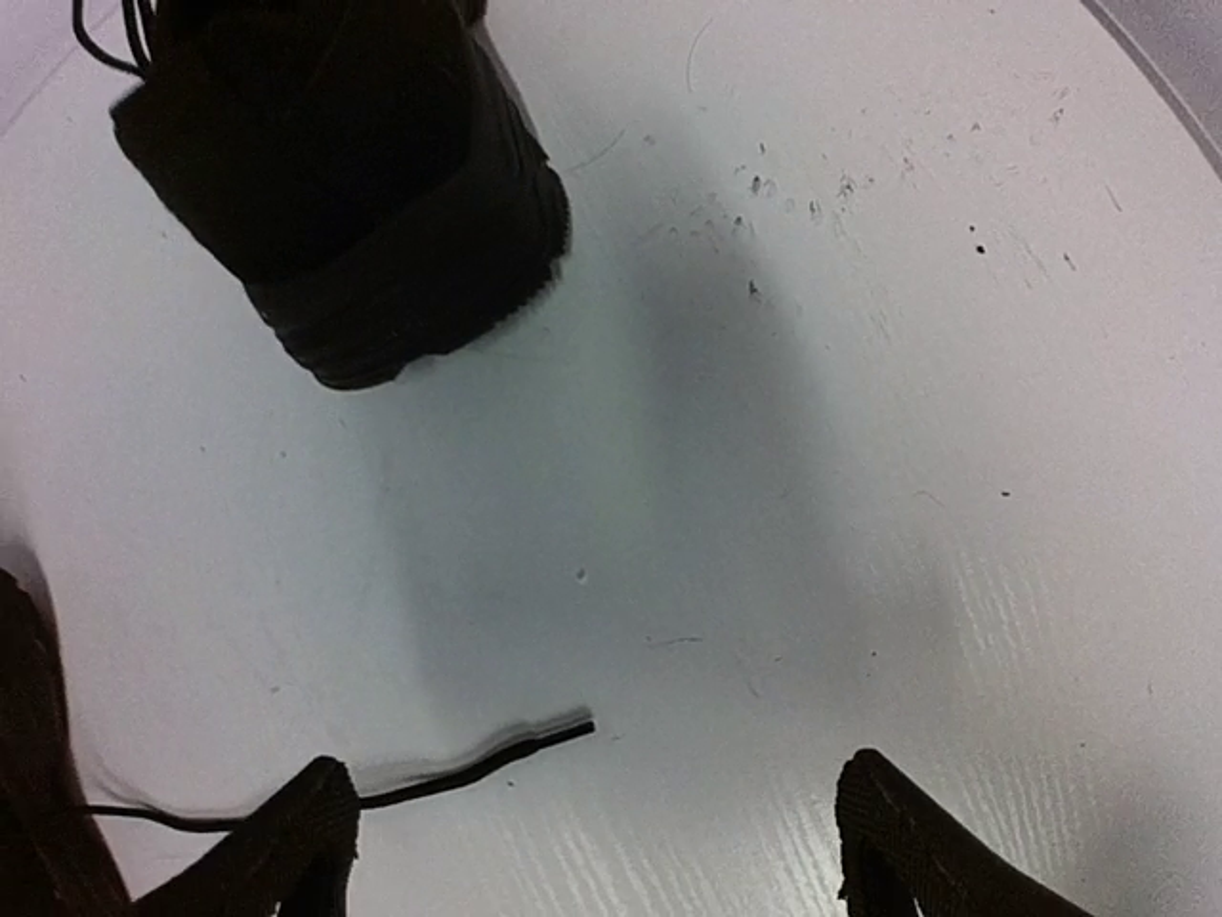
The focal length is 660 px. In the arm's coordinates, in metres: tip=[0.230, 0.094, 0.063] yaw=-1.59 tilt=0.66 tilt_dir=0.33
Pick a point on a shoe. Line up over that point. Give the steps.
Shoe: pixel (337, 144)
Where the gripper would land: (675, 698)
Offset right in the image ≈ -0.051 m
Offset up in the image ≈ 0.115 m
Image right, in the arm's axes = (cos(yaw), sin(yaw)) = (cos(-1.59), sin(-1.59)) = (-0.019, -1.000)
Image up, in the arm's axes = (-sin(yaw), cos(yaw)) = (1.000, -0.019)
Move = offset right × image right + offset up × image up = -0.051 × (-0.019, -1.000) + 0.115 × (1.000, -0.019) = (0.116, 0.049) m
New position = tip + move = (0.230, 0.094) + (0.116, 0.049) = (0.346, 0.143) m
Length of the move = √(0.116² + 0.049²) = 0.126 m
Lined up to begin with (within 0.02 m)? 0.126 ≥ 0.02, so no
